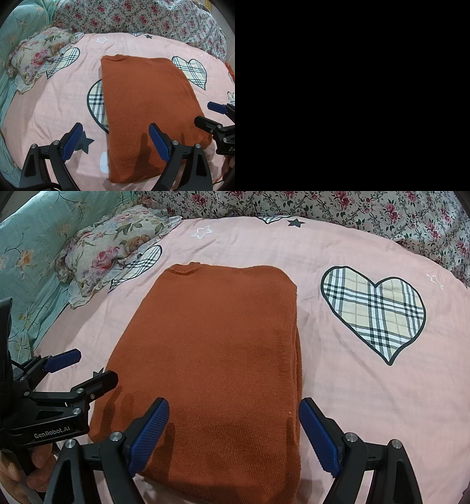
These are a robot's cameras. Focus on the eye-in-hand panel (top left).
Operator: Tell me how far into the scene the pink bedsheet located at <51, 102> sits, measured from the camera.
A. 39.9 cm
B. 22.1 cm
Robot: B.
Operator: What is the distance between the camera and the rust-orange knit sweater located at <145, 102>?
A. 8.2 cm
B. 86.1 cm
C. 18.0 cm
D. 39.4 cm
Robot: C.
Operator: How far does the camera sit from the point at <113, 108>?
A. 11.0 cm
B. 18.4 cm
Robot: B.
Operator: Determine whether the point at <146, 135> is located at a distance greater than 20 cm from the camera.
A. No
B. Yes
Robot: A.
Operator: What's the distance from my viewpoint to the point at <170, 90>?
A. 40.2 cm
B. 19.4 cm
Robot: B.
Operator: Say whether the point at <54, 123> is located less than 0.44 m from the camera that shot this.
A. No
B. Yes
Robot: B.
